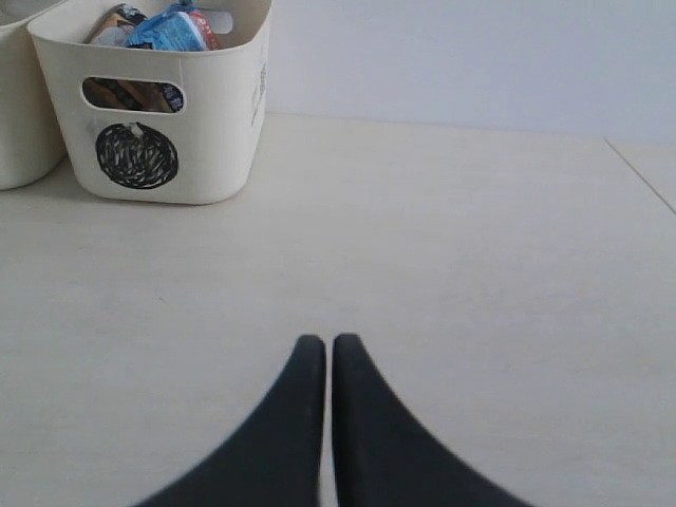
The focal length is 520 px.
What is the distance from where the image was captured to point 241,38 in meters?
0.597

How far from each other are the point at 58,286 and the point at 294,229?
0.186 m

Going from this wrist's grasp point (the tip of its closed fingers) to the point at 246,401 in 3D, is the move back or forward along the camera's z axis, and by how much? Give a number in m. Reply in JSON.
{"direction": "forward", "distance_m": 0.192}

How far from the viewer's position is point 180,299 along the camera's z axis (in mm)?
378

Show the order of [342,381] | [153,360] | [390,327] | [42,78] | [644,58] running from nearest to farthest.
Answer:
[342,381], [153,360], [390,327], [42,78], [644,58]

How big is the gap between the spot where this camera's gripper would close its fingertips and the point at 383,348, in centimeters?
24.0

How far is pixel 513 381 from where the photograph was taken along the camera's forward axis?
338 millimetres

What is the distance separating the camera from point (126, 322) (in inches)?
14.05

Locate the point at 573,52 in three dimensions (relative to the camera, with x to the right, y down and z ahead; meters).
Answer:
(0.273, -0.208, 0.606)

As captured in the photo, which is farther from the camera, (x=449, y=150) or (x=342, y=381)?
(x=449, y=150)

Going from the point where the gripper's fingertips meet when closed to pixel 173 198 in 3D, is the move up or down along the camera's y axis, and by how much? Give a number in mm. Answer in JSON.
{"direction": "up", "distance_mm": 62}

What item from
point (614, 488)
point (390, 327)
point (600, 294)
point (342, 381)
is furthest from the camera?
point (600, 294)

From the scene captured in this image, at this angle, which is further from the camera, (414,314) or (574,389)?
(414,314)

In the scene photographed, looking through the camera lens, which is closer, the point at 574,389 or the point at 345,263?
the point at 574,389

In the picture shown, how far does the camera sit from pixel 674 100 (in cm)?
63.6

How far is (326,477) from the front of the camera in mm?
107

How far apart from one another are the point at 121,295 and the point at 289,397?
326 millimetres

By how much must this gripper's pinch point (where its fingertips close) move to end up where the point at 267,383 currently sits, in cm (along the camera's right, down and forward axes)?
(-4.2, 6.2, 20.3)

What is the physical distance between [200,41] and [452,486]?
511 millimetres

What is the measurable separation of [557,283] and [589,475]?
0.168m

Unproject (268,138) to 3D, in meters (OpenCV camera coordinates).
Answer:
(-0.078, -0.108, 0.601)

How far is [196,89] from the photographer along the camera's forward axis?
0.401 meters

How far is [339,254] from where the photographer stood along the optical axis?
43.4 centimetres

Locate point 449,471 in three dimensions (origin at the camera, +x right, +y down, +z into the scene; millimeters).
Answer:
(14, 31, 67)

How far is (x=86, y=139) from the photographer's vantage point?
1.416ft

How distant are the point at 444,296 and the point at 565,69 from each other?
0.374m

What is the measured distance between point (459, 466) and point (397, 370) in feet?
0.909
